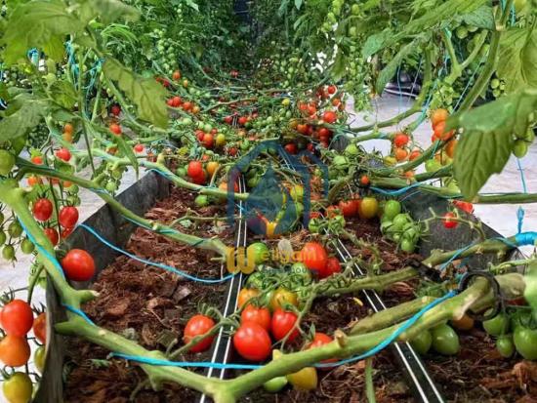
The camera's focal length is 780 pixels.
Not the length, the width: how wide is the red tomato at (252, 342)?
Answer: 4.0 cm
